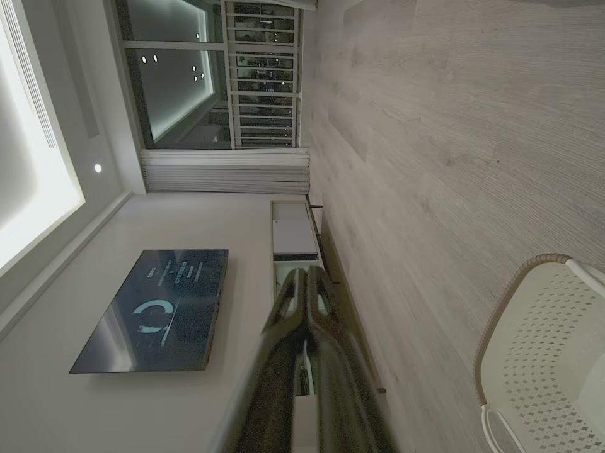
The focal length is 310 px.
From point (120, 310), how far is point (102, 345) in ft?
0.958

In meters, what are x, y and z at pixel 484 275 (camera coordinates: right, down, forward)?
(0.435, 0.119, 0.747)

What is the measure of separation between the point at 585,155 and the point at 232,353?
1.847m

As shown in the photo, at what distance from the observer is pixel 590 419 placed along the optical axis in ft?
1.489

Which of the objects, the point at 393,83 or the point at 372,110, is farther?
the point at 372,110

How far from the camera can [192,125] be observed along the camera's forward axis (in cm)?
446.3

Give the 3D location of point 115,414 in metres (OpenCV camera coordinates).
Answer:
(-0.896, 0.907, 1.490)

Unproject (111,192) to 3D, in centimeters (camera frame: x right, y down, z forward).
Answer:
(-231.6, -41.3, 382.2)

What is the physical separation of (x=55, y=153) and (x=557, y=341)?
3920 millimetres

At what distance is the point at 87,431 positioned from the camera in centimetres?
141.5

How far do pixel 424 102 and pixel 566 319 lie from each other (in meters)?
0.790

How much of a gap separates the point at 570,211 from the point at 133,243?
3.191 metres

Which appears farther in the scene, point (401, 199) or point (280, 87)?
point (280, 87)

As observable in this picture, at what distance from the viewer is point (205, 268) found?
249.0 centimetres

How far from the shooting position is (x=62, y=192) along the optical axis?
124.31 inches

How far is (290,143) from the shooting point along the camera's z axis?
176.64 inches

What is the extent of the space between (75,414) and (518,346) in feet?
6.169

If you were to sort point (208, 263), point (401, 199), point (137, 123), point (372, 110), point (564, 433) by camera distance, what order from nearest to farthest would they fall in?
1. point (564, 433)
2. point (401, 199)
3. point (372, 110)
4. point (208, 263)
5. point (137, 123)

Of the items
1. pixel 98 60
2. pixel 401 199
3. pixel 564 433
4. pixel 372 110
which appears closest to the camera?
pixel 564 433

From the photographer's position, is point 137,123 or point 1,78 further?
point 137,123

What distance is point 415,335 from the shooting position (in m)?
1.141

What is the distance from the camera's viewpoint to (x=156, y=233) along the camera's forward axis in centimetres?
315.8

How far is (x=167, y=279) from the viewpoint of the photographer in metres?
2.362
